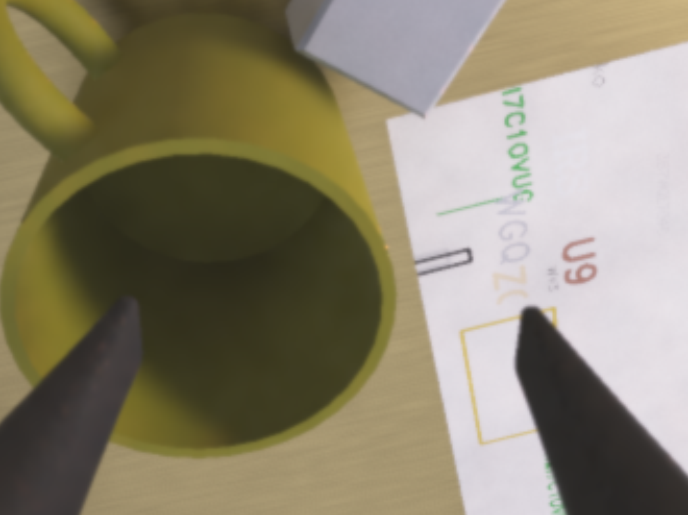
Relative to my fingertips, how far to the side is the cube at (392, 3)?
0.014 m to the right.

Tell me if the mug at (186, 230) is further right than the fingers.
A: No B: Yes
A

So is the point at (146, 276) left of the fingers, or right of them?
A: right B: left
B

